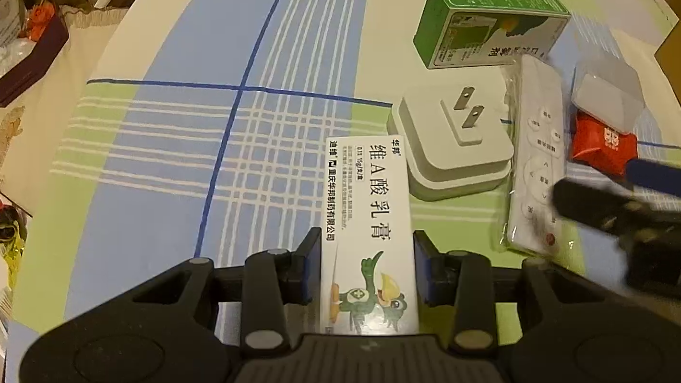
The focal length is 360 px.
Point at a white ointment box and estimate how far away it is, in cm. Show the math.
Location: (368, 209)
Edges: (322, 235), (412, 235)
Size in the image = 412 - 322 = 90 px
Physical size: about 3.6 cm
Distance = focal length * physical size / size in the image = 360 * 3.6 / 90 = 14.4 cm
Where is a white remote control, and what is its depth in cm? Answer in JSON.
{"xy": [538, 161], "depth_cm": 19.9}
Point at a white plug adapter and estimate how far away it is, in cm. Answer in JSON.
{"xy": [451, 146], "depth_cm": 18.2}
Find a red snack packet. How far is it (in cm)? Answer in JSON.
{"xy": [603, 144], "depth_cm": 21.6}
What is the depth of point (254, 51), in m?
0.231
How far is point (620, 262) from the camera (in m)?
0.184
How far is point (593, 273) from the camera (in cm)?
17.8
